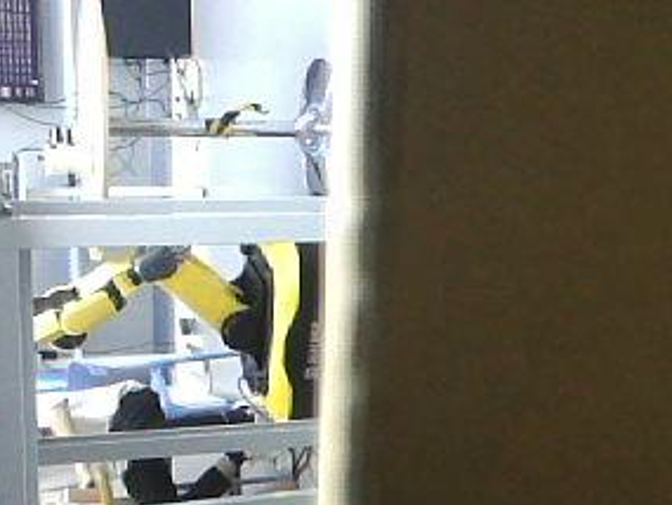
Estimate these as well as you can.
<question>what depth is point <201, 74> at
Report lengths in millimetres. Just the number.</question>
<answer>5304</answer>
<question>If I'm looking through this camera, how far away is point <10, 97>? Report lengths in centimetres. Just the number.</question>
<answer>531.9</answer>
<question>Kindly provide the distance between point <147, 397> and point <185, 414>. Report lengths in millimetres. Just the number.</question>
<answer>177</answer>
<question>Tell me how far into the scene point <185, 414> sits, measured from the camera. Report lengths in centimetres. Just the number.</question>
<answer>361.4</answer>
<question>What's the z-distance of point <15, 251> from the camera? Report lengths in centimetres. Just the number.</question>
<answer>172.4</answer>
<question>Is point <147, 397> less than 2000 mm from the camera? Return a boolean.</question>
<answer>false</answer>
